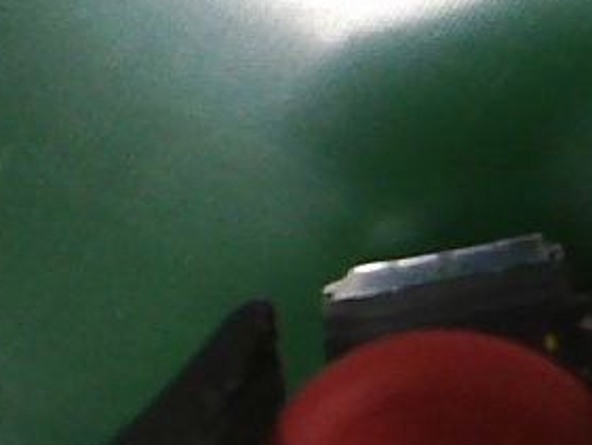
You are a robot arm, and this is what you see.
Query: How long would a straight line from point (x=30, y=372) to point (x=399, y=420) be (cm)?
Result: About 11.8 centimeters.
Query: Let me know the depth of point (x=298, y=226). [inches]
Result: About 7.2 inches from the camera.
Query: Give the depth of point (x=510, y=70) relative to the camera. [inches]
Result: The depth is 6.9 inches.
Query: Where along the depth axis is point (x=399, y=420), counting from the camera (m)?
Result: Maybe 0.089 meters.
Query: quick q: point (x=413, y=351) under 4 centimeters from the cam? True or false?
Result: False.
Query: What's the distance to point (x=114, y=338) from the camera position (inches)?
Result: It's 7.5 inches away.
